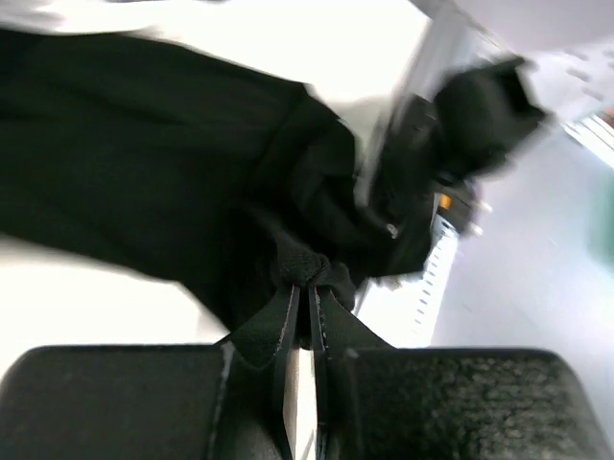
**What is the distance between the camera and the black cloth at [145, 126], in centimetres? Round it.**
29 cm.

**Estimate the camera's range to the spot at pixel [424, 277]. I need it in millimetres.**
393 mm.

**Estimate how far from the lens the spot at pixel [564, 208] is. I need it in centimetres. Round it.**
52 cm.

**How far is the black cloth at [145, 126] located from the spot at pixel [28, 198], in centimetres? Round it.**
10 cm.

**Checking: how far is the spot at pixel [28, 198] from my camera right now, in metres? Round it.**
0.23 m.

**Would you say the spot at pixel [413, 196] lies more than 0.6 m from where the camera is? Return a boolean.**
False

